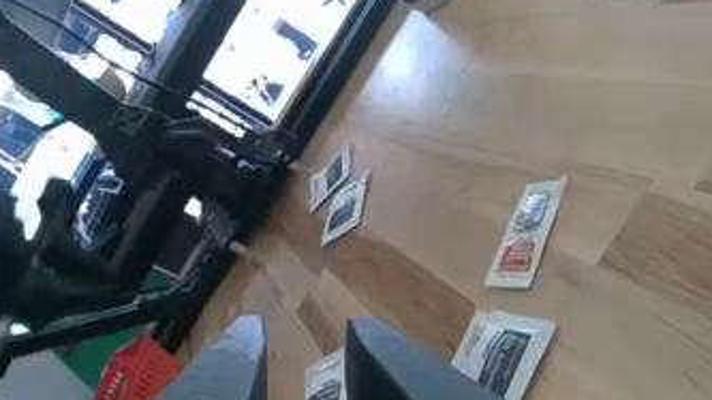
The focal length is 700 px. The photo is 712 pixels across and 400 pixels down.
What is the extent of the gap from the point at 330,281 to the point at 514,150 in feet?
0.575

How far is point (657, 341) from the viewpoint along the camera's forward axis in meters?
0.270

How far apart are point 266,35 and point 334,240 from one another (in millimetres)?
2585

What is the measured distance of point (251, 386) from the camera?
0.078 m

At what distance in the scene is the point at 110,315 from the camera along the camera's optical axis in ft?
2.408

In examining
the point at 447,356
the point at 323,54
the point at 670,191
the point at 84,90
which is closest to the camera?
the point at 670,191

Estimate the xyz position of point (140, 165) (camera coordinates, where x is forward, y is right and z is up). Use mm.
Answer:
(698, -222, 36)

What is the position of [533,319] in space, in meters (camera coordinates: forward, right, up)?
(0.326, 0.078, -0.054)

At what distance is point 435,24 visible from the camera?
24.30 inches

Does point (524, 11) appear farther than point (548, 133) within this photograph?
Yes

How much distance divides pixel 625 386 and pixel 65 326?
1.954 feet

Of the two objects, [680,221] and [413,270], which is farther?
[413,270]

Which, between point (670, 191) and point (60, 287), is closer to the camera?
point (670, 191)

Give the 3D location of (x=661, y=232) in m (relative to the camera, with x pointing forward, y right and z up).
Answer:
(0.296, 0.119, -0.013)

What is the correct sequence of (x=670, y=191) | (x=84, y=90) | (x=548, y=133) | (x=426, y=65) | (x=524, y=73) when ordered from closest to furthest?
(x=670, y=191)
(x=548, y=133)
(x=524, y=73)
(x=426, y=65)
(x=84, y=90)

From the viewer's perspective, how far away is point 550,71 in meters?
0.426

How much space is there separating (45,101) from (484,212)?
0.476 meters

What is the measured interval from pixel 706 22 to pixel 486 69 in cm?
16.8

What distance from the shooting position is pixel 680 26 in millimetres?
355

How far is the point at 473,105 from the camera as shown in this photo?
19.03 inches

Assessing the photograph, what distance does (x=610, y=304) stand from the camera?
296mm

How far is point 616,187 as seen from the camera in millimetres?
330

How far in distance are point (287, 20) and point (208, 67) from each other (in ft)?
6.402
